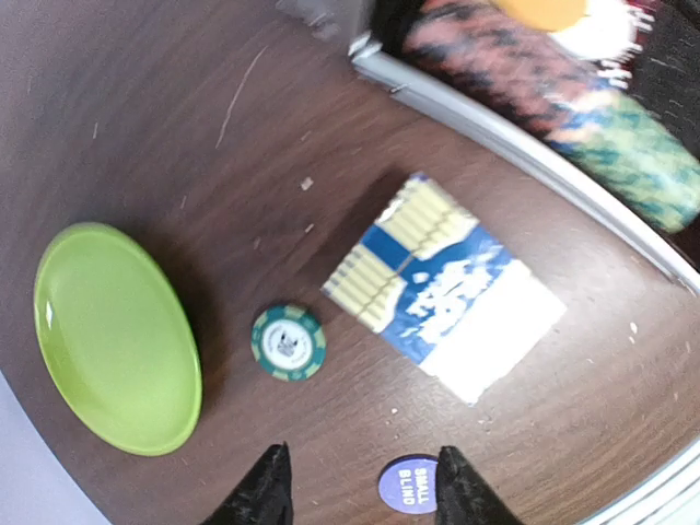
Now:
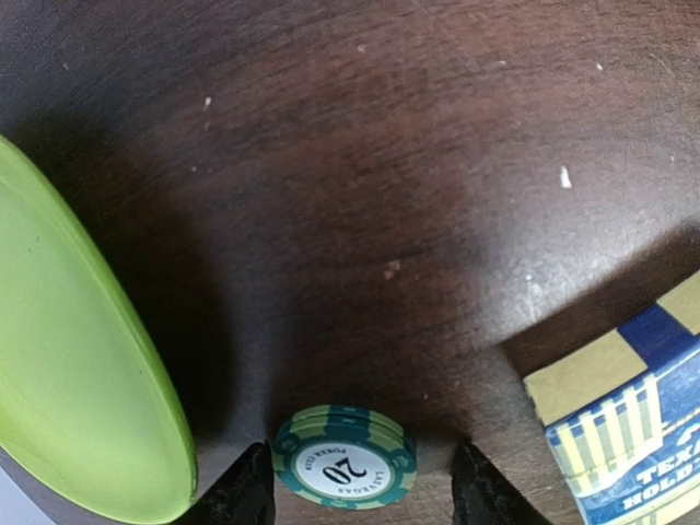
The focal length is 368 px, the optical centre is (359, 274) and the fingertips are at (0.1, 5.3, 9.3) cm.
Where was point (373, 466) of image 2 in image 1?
[298, 334]
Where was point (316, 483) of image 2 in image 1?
[278, 361]
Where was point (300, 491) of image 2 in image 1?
[273, 372]
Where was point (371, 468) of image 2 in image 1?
[297, 336]
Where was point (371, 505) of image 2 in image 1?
[313, 369]
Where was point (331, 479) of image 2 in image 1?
[284, 354]
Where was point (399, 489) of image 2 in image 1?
[318, 349]
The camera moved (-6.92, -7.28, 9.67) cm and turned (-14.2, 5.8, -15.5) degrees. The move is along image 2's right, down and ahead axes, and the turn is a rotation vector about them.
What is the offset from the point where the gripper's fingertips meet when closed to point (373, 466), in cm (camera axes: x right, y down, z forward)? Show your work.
In image 1: (298, 334)
Lens distortion: noticeable, but triangulation still works here
Without the rotation = (298, 334) rotated by (14.2, -5.8, 15.5) degrees = (258, 220)
Shift in y = 220 - 466 = -246 px
Pixels from centre = 220 - 274 = -54 px
Depth = (focal length * move down - pixels from centre * move ahead) / shift = (368 * (-7.28) - (-54) * 9.67) / (-246) = (-2679.04 - (-522.18)) / (-246) = -2156.86 / (-246) = 8.8 cm
Right of the camera ≈ 0.4 cm
Down from the camera ≈ 5.1 cm
Offset = (right, down, depth) - fingertips = (0.4, 5.1, 8.8) - (0.1, 5.3, 9.3) = (0.3, -0.2, -0.5) cm
If I closed now, would that point be between the fingertips? yes
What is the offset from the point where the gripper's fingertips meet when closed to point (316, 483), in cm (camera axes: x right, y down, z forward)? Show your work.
In image 1: (278, 361)
Lens distortion: too large to triangulate
Depth by eye ≈ 9.1 cm
Right of the camera ≈ -1.2 cm
Down from the camera ≈ 5.9 cm
Offset = (right, down, depth) - fingertips = (-1.2, 5.9, 9.1) - (0.1, 5.3, 9.3) = (-1.3, 0.6, -0.2) cm
If I closed now, would that point be between the fingertips? yes
